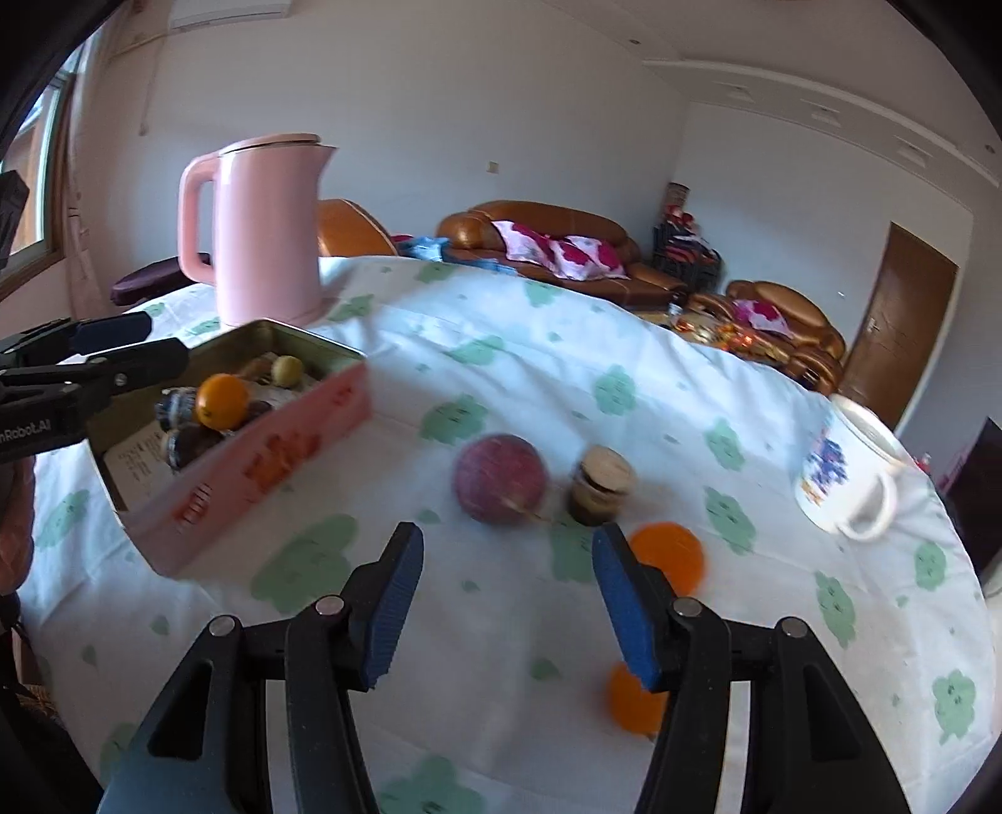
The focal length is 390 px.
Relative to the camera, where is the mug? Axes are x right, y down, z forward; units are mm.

271, 55, 238

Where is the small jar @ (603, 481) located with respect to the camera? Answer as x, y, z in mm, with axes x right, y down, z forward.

55, 28, 209

